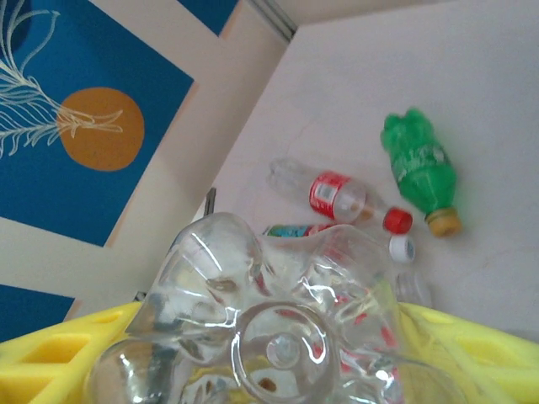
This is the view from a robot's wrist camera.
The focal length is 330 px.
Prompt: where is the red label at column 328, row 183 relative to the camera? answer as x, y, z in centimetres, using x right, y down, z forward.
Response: (7.9, -2.5, 42.8)

